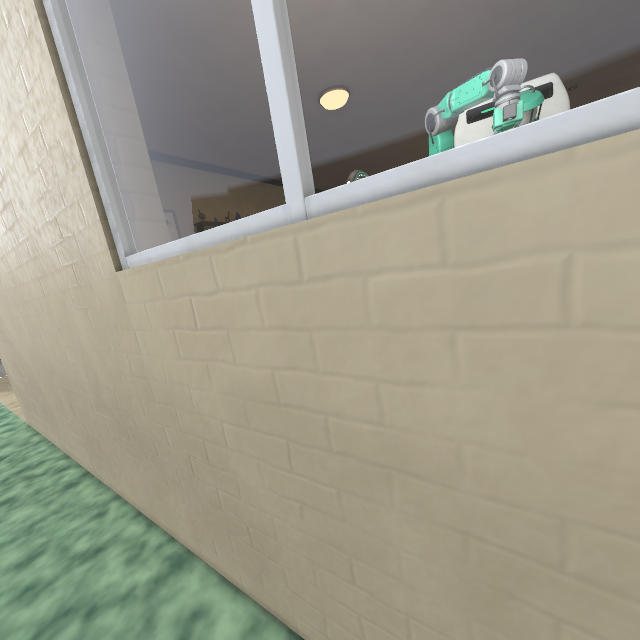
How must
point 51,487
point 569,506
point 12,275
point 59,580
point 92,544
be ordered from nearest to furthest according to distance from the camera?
point 569,506 → point 59,580 → point 92,544 → point 12,275 → point 51,487

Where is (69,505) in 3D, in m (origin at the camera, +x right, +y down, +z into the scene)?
(-1.349, 0.999, 1.499)

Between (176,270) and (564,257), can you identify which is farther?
(176,270)

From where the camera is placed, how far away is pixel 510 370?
0.35 metres

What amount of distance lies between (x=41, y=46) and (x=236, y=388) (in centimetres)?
106.3

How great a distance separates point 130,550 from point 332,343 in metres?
1.43

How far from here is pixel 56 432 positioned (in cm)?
200.4

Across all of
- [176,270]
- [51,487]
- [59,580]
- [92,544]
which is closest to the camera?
[176,270]

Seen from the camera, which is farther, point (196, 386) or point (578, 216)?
point (196, 386)

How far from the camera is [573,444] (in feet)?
1.08

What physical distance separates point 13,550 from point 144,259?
1599mm

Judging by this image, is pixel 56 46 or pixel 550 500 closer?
pixel 550 500

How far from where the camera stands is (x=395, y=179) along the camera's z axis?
382mm

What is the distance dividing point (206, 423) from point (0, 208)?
1570 millimetres

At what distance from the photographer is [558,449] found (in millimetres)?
340

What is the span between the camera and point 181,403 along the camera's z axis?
2.771 feet

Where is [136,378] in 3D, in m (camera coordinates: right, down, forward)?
(-0.646, 0.206, 0.980)

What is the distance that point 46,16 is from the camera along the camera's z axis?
73.7 cm

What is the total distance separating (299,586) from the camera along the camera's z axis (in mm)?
747

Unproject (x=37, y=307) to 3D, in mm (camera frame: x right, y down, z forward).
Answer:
(-1455, -64, 1434)

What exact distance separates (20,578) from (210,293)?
5.127 feet

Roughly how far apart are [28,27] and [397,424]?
1.38 m

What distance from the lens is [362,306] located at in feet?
1.42
